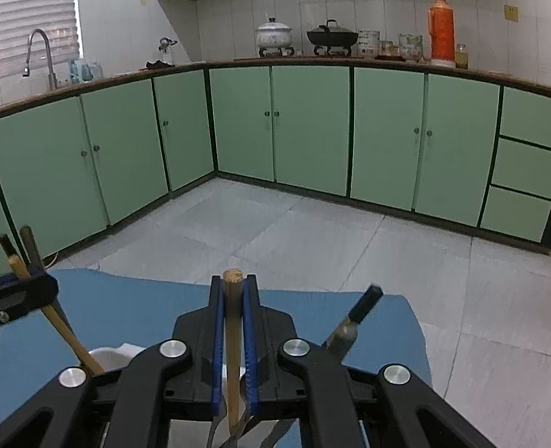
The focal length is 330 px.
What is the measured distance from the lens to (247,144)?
198.9cm

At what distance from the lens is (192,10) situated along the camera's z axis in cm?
223.1

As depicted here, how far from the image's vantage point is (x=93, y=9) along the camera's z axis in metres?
1.530

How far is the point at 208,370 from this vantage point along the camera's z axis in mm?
77

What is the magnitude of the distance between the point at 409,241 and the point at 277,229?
65.4 cm

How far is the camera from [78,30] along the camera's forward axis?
1.500 meters

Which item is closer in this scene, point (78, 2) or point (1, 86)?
point (1, 86)

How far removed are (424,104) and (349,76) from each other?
1.295ft

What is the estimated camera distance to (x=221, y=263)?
138.4 centimetres

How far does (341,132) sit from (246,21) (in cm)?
128.7

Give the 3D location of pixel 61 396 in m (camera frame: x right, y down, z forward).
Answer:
(-0.048, 0.042, 0.056)

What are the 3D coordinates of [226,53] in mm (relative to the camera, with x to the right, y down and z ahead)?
(-364, -1367, 2346)

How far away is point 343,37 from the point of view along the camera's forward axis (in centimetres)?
157.8

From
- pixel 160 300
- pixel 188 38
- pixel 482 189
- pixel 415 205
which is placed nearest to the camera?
pixel 160 300

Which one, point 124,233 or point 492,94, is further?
point 124,233

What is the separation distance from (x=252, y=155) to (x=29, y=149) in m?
1.297

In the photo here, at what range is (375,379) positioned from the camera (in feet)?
0.257
